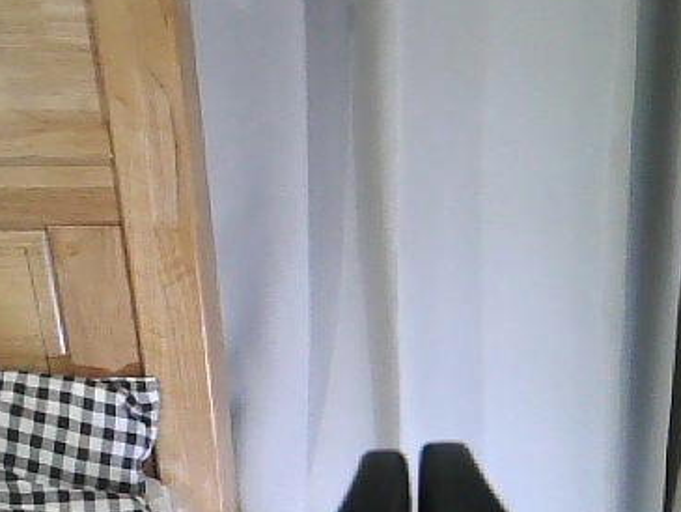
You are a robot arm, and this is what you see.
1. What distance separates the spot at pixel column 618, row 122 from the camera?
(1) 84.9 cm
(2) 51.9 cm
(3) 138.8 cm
1
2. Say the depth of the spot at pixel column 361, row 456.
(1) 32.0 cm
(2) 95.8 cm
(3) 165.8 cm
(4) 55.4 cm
2
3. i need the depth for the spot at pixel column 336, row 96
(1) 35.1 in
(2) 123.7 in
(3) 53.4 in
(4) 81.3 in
1
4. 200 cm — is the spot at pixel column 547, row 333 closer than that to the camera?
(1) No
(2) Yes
2
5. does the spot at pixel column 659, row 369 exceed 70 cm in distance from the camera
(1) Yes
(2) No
1
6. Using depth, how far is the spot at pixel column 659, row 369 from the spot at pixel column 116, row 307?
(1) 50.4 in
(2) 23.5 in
2
